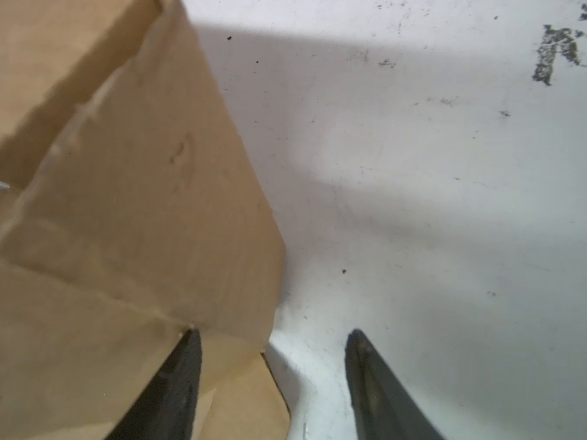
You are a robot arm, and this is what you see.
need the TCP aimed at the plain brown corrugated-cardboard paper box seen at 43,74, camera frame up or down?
up
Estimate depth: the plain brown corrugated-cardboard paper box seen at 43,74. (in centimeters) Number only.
5.3
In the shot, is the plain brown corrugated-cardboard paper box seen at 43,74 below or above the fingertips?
above
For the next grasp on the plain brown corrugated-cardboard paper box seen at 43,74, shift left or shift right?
left
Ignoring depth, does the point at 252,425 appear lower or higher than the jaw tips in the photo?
lower
